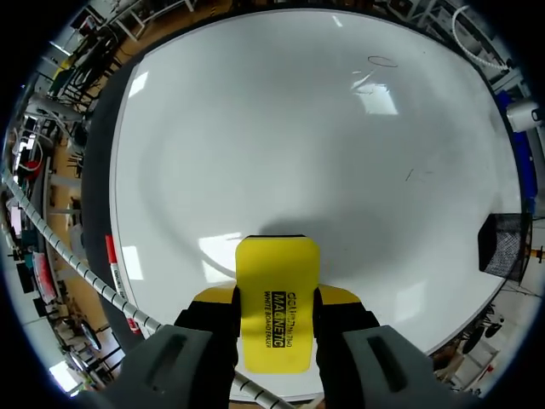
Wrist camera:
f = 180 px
Q1. Measure how much further back the spot at (x=175, y=183) is relative to the eraser at (x=277, y=273). Measure in millimeters. Number only.
A1. 59

Q2. i need the depth for the spot at (x=187, y=121)
Measure in millimeters. Number only.
A2. 154

Q3. How far back from the lens is the spot at (x=406, y=297)? Measure in millimeters. Number only.
A3. 134

Q4. Compute the depth of the spot at (x=286, y=98) in camera coordinates. Measure in millimeters. Number only.
A4. 149

Q5. The spot at (x=325, y=83) is how far from the camera? Measure in millimeters. Number only.
A5. 147

Q6. How far off is the spot at (x=135, y=297) from whoever took this picture? Measure in millimeters. Number only.
A6. 151

Q7. How far away does the spot at (x=157, y=319) sit from the point where this was shot? Measure in millimeters. Number only.
A7. 148

